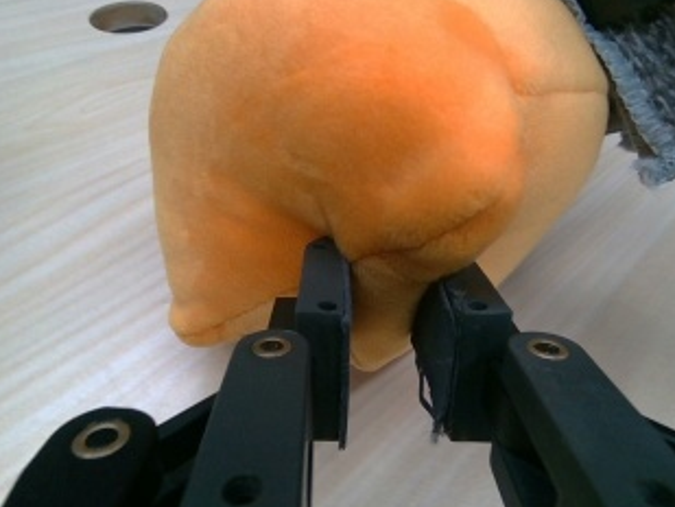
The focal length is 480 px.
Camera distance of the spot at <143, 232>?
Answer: 194 millimetres.
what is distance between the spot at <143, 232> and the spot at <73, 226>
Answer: 29 millimetres.
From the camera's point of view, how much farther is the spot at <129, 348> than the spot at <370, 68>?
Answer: 70 millimetres.
